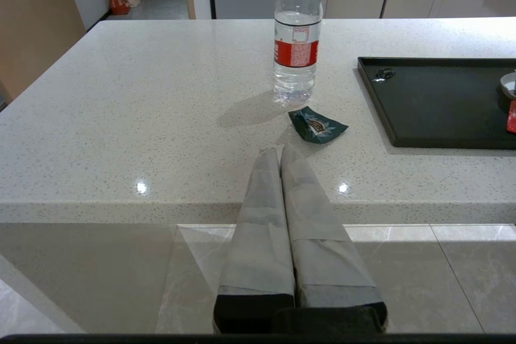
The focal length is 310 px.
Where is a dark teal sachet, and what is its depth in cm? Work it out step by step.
Pixel: (318, 125)
Edges: (288, 115), (336, 137)
Size in the image = sqrt((336 - 288)^2 + (137 - 115)^2) = 53 px
Physical size: about 7.1 cm
Depth = focal length * physical size / size in the image = 310 * 7.1 / 53 = 41.5 cm
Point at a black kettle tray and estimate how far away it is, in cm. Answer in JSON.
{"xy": [441, 105], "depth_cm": 46.3}
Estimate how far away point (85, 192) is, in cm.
35.0
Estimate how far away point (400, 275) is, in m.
1.168
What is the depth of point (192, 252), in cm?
130.7
